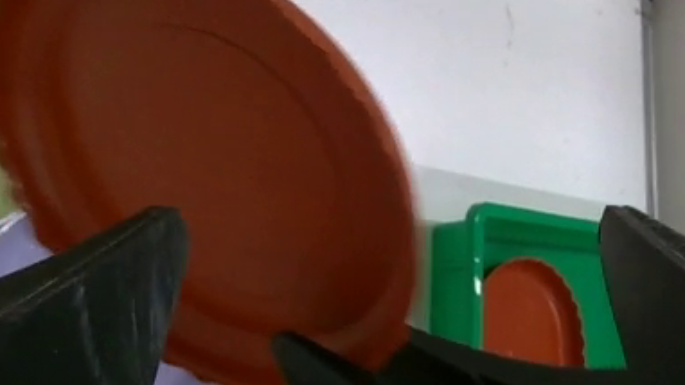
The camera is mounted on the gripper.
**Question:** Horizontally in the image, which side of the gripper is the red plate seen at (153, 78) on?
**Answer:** left

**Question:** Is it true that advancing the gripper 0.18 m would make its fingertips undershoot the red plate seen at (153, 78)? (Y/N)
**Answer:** N

